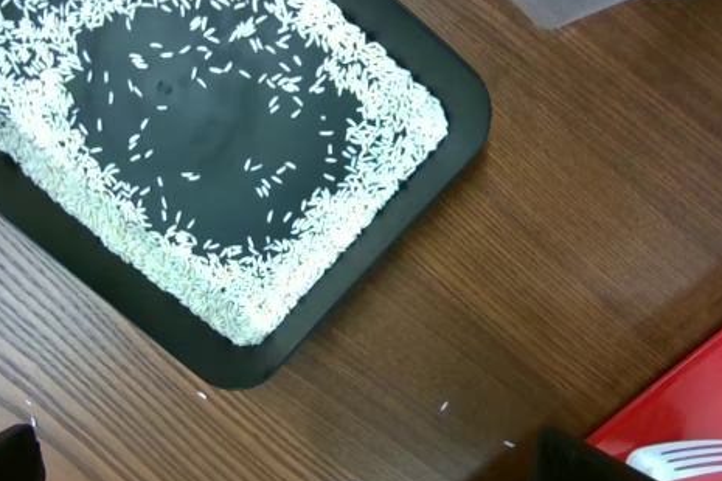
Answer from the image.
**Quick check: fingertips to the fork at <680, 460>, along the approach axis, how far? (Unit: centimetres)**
~13.1 centimetres

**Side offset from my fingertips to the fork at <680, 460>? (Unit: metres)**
Right 0.216 metres

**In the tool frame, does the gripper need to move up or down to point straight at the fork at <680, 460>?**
Down

